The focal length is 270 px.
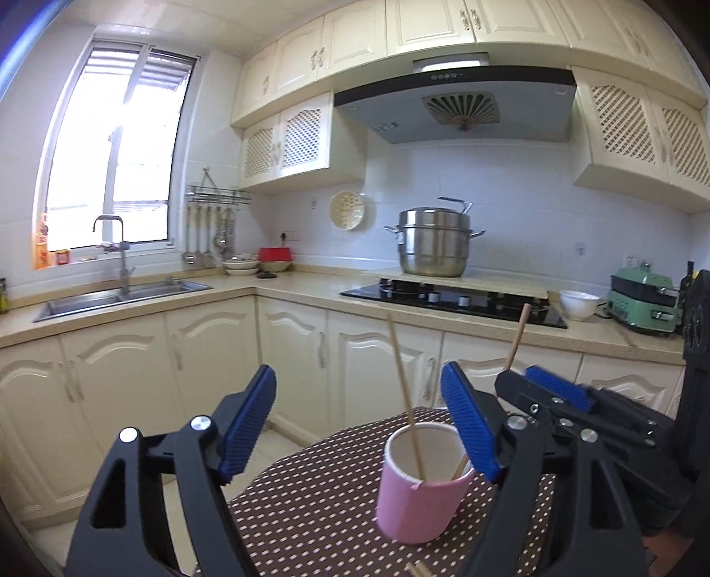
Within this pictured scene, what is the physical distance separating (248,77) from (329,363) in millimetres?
1751

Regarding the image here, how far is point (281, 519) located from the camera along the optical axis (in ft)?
0.665

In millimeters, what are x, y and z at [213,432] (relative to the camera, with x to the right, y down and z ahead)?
(-44, 41, 67)

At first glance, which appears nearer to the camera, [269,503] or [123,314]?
[269,503]

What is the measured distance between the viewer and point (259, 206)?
1667 mm

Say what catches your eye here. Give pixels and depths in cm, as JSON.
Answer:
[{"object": "pink cup", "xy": [420, 486], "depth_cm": 15.5}]

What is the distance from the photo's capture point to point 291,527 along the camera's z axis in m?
0.195

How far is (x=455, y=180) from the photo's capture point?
3.699 ft

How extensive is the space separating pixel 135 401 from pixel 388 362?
88.7cm

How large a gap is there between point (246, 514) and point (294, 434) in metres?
1.039

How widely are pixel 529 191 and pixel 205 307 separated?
4.615 feet

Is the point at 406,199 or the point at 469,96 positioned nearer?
the point at 469,96

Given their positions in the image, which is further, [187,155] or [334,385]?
[187,155]

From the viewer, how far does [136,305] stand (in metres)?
0.676

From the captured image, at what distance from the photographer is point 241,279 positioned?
4.210 feet

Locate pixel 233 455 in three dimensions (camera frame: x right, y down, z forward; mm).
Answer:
(-36, 46, 64)

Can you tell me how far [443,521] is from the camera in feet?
0.578

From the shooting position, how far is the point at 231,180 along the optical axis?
1453 mm
